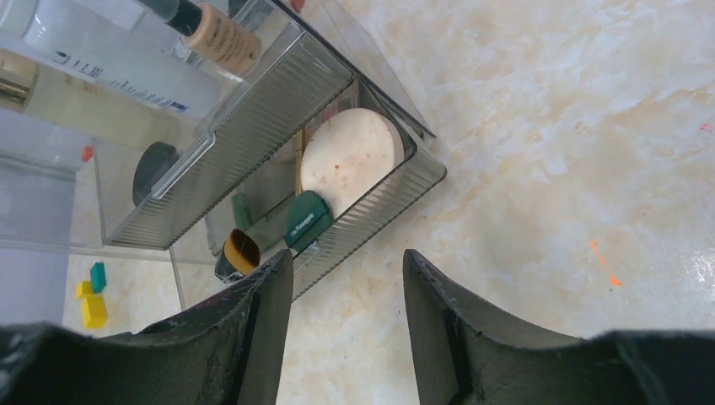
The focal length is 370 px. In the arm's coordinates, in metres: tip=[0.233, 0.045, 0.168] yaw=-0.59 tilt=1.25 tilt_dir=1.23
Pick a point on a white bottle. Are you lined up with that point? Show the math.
White bottle: at (58, 25)
Where the gripper would land if lowered straight down: (477, 284)
Error right in the image ≈ -0.181 m
Error up in the image ≈ 0.158 m
Image right, in the arm's axes = (cos(yaw), sin(yaw)) = (cos(-0.59), sin(-0.59)) = (0.831, -0.556)
Image up, in the arm's axes = (-sin(yaw), cos(yaw)) = (0.556, 0.831)
Move = error right × image right + error up × image up = -0.181 × (0.831, -0.556) + 0.158 × (0.556, 0.831) = (-0.063, 0.232) m
Goal = tip + move = (0.233, 0.045) + (-0.063, 0.232) = (0.170, 0.277) m
Length of the move = √((-0.063)² + 0.232²) = 0.240 m
Lined up (within 0.02 m)? 0.240 ≥ 0.02, so no
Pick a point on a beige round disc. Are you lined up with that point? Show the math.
Beige round disc: at (353, 153)
Where the gripper would land if lowered straight down: (477, 284)
Error right in the image ≈ -0.059 m
Error up in the image ≈ 0.094 m
Image right, in the arm's axes = (cos(yaw), sin(yaw)) = (cos(-0.59), sin(-0.59)) = (0.831, -0.556)
Image up, in the arm's axes = (-sin(yaw), cos(yaw)) = (0.556, 0.831)
Move = error right × image right + error up × image up = -0.059 × (0.831, -0.556) + 0.094 × (0.556, 0.831) = (0.003, 0.111) m
Goal = tip + move = (0.233, 0.045) + (0.003, 0.111) = (0.236, 0.156) m
Length of the move = √(0.003² + 0.111²) = 0.111 m
Lined up (within 0.02 m)? 0.111 ≥ 0.02, so no
